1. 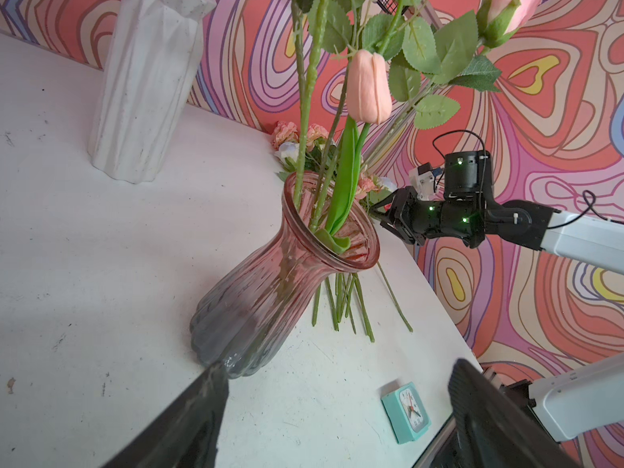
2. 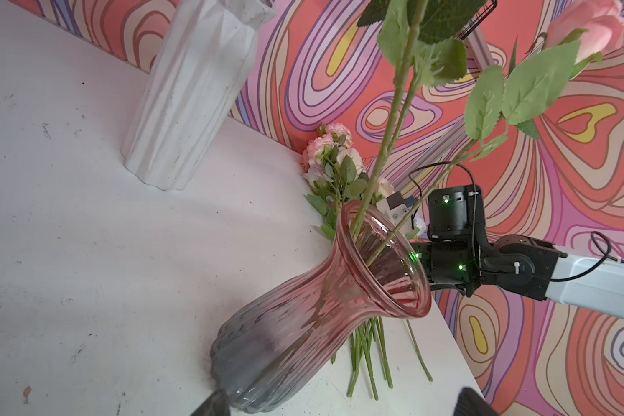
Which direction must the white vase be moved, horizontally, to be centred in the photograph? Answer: right
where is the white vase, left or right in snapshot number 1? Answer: left
